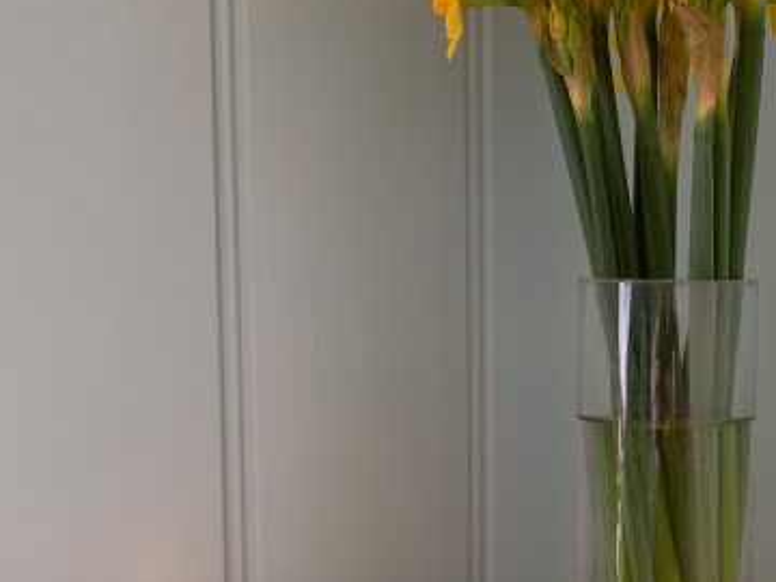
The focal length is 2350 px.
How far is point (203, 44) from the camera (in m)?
0.799
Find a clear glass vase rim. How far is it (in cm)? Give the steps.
Location: (669, 283)
Edge pixels: (580, 281), (757, 283)
Size in pixels = sqrt((757 - 580)^2 + (283 - 281)^2) = 177 px
Real size ≈ 5.8 cm
Distance = focal length * real size / size in pixels = 2350 * 5.8 / 177 = 77.0 cm
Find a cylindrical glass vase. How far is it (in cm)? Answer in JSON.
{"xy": [667, 537], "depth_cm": 78.1}
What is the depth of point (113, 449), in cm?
79.3
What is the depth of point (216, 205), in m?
0.810
